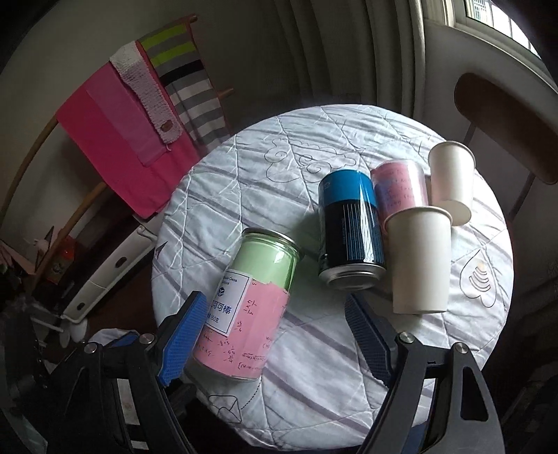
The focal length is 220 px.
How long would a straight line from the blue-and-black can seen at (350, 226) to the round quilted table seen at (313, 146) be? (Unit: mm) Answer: 206 millimeters
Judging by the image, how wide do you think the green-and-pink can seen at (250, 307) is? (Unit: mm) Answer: 61 millimeters
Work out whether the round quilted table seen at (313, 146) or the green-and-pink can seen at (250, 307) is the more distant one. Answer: the round quilted table
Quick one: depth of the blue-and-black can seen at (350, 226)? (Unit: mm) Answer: 177 millimeters
